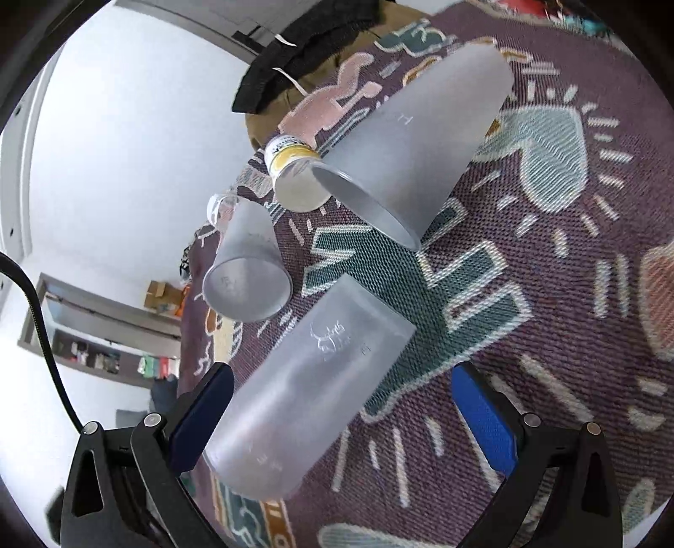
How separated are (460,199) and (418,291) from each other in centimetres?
7.3

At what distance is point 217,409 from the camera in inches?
3.50

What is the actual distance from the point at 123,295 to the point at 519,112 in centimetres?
320.6

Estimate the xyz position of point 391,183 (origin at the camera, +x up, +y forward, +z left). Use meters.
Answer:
(0.053, 0.119, -0.025)

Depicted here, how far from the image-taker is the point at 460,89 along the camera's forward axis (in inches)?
4.80

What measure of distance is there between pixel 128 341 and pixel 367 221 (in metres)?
3.49

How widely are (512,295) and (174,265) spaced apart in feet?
8.41

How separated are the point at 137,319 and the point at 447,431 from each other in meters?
3.06

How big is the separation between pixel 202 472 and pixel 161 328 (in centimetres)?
277.1

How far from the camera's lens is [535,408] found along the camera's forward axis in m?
0.09

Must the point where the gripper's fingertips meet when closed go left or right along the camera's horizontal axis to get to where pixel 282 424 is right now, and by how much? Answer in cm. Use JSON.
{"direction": "left", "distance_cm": 3.3}

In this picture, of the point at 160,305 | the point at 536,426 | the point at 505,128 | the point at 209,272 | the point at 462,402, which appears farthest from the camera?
the point at 160,305

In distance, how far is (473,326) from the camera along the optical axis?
0.434 feet

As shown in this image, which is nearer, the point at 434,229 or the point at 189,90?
the point at 434,229

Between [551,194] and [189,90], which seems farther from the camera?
[189,90]

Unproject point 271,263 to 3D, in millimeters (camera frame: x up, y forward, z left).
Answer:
(23, 222, 61)

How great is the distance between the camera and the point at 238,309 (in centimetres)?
25.1

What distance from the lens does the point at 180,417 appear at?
66mm

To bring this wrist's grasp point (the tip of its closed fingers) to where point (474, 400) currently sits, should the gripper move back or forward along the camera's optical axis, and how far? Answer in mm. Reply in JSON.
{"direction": "back", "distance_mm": 45}

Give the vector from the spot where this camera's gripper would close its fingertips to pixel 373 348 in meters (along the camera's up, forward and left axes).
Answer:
(0.007, 0.002, -0.016)

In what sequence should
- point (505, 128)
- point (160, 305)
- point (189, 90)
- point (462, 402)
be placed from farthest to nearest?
point (160, 305) > point (189, 90) > point (505, 128) > point (462, 402)

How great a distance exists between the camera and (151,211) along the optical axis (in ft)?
5.14

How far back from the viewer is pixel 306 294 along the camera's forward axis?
24.3 cm

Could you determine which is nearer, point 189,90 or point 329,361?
point 329,361

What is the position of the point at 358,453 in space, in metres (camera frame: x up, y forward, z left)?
(-0.113, 0.155, -0.012)

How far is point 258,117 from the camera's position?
52.1 cm

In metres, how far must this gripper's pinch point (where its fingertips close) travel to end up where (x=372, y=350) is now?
0.02
